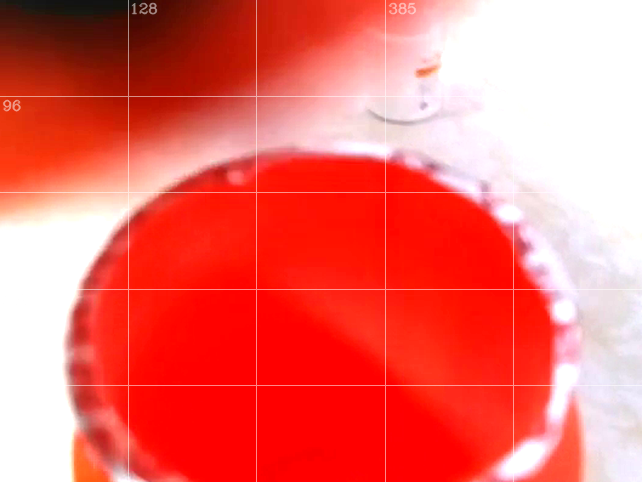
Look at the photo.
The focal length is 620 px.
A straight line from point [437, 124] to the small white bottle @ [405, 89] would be 23 mm long.
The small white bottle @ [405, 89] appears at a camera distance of 260 mm.
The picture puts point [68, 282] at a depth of 209 mm.
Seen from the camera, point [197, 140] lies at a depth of 270 mm.
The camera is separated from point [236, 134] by 272 mm.
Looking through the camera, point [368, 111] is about 281 mm away.
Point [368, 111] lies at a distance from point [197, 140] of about 79 mm.
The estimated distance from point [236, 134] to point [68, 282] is 102 mm.
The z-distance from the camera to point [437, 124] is 270 mm.
